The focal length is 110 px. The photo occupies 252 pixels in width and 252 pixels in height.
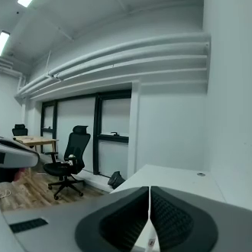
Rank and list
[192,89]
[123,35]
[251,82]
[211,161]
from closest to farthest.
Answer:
[251,82], [211,161], [192,89], [123,35]

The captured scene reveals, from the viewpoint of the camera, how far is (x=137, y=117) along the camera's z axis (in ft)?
5.520

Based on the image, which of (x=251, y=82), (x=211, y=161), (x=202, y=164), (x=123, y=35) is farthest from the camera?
(x=123, y=35)

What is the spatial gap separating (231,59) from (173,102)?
102.5 cm

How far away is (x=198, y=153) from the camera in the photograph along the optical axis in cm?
125.9

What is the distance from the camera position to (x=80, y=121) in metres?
2.718

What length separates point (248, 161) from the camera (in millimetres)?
261

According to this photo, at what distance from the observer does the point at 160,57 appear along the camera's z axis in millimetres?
1393

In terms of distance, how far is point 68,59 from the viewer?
244.5cm

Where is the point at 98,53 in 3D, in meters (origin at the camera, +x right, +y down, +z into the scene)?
(-0.377, -0.933, 1.379)

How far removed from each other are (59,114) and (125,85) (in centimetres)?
232.3

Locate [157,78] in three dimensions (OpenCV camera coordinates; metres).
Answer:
(0.437, -0.683, 1.558)

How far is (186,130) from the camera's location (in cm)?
134.8

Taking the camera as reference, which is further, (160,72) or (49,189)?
(49,189)

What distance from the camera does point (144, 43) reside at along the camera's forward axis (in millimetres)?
1093

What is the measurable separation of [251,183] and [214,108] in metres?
0.813

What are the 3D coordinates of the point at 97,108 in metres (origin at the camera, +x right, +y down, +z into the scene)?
(-0.589, -0.365, 2.381)

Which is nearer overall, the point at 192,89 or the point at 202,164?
the point at 202,164

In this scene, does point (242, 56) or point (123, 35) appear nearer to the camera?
point (242, 56)

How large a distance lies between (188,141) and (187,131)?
130 mm

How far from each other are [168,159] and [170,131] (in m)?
0.379

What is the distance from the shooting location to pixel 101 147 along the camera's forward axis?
240.0cm

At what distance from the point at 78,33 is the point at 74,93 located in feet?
4.774
